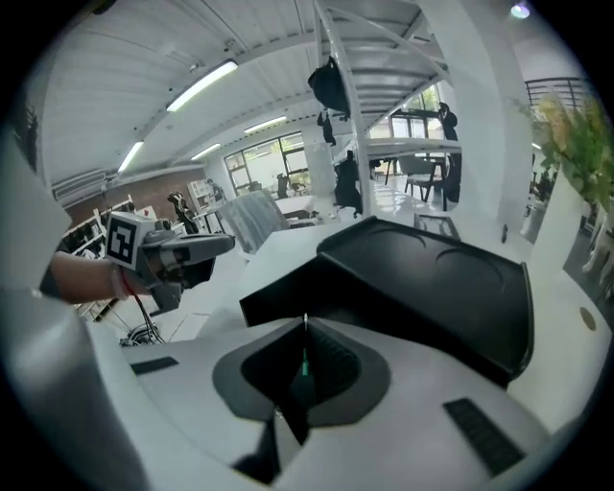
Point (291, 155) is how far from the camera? The camera is 168.5 inches from point (291, 155).
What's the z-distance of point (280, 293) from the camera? About 7.4 inches from the camera.
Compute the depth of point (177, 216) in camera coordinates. Approximately 110.7 inches.
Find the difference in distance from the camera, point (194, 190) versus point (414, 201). Just about 118.1 inches.
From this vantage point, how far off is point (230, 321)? About 8.1 inches from the camera.
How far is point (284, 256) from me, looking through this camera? Roughly 14.3 inches from the viewpoint.
